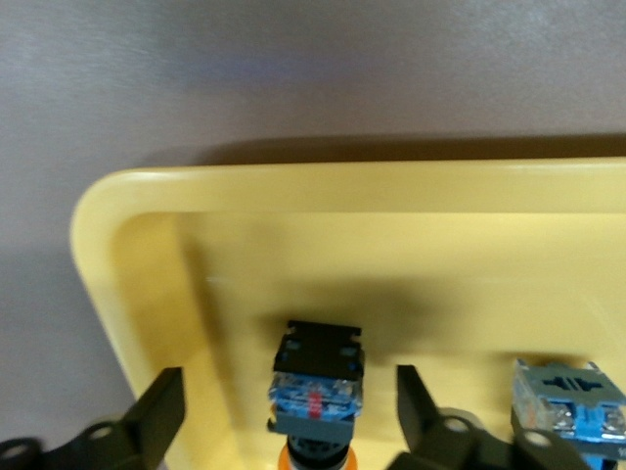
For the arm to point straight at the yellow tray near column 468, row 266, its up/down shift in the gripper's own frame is 2.0 in up.
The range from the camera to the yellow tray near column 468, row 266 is 5.6 in.
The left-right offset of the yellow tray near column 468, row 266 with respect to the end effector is 2.7 in right.
